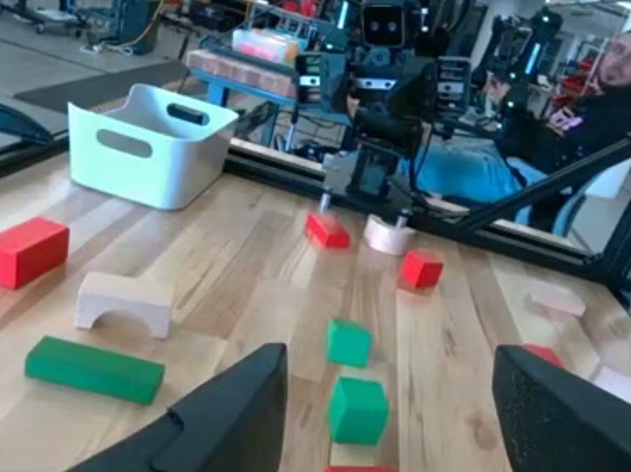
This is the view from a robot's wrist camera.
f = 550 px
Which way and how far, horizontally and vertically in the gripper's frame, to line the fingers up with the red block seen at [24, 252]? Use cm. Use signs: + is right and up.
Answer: (-24.4, -6.2)
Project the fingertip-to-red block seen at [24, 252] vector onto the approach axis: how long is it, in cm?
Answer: 27.7
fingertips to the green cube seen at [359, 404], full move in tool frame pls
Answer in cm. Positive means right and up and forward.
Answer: (-0.5, -13.9, 20.3)
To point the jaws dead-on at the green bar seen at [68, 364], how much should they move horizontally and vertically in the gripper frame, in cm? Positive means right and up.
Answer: (-17.7, -10.4)
